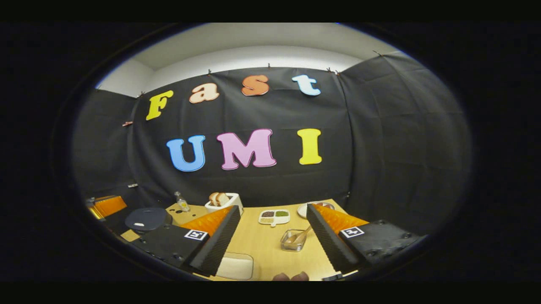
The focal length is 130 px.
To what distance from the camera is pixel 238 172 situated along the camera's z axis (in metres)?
0.80

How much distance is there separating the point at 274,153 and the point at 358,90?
0.90m

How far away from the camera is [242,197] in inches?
33.05

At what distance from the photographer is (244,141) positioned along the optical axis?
77.0 centimetres

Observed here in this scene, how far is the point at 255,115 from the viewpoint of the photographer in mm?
744

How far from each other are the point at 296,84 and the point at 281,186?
0.82 metres

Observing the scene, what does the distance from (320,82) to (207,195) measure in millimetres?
1276

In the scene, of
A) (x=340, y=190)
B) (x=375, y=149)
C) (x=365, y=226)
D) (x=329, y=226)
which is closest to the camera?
(x=365, y=226)

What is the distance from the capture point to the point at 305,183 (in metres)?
0.84

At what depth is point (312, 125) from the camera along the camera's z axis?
77.8cm

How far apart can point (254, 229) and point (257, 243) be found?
0.374 feet

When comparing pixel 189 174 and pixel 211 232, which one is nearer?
pixel 211 232

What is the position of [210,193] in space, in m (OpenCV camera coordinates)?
(-0.439, 0.255, 0.827)

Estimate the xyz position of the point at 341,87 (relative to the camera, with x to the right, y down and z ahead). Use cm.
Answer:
(58.7, -70.5, 73.2)

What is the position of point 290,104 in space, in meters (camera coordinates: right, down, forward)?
(0.128, -0.422, 0.747)

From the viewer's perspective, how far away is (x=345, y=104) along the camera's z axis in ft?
2.51

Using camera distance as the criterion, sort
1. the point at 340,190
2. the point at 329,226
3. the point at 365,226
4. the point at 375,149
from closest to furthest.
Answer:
the point at 365,226 < the point at 329,226 < the point at 375,149 < the point at 340,190

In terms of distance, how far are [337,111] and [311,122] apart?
0.26 m

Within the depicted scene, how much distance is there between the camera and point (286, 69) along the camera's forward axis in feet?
2.23

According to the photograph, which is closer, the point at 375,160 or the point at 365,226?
the point at 365,226

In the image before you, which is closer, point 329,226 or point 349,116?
point 329,226

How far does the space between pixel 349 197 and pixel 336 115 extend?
2.461 feet

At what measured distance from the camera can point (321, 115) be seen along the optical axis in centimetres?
77.1
